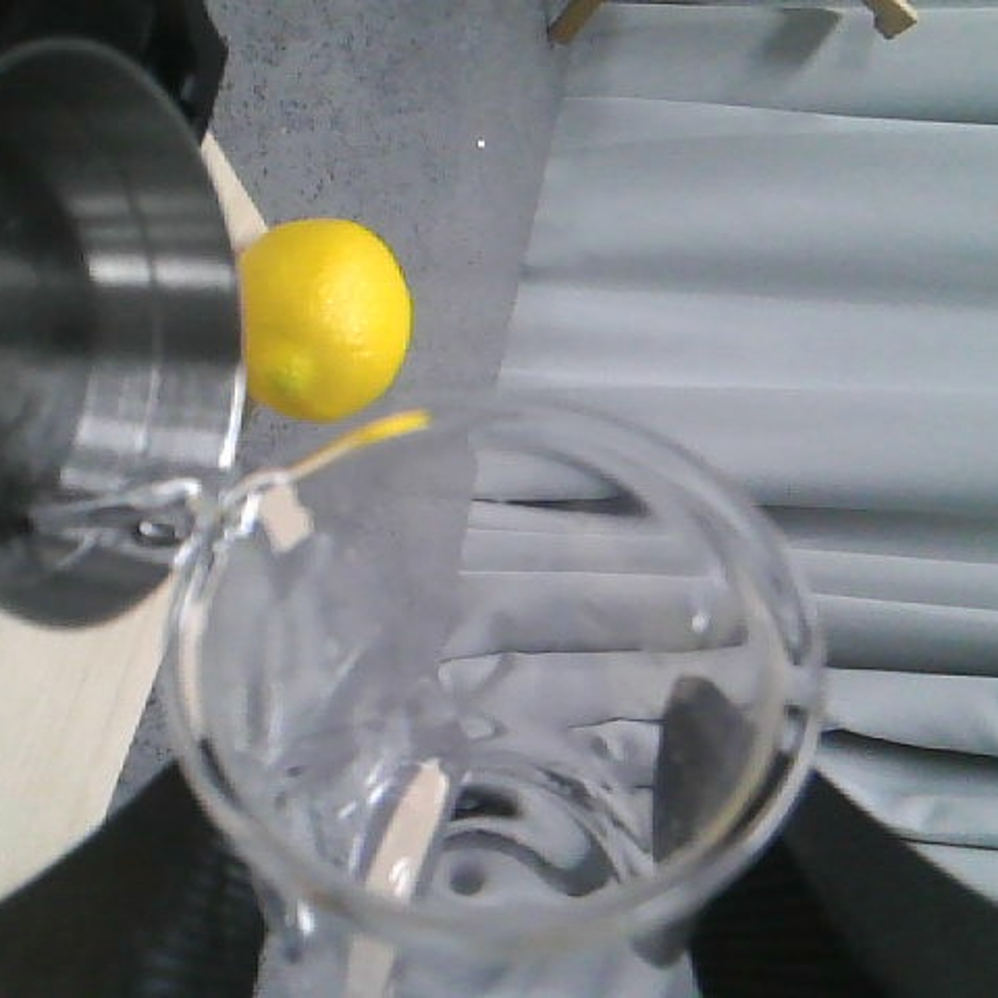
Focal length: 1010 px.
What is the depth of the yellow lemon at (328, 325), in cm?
34.5
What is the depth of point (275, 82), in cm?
41.8
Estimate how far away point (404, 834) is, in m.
0.121
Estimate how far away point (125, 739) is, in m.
0.334
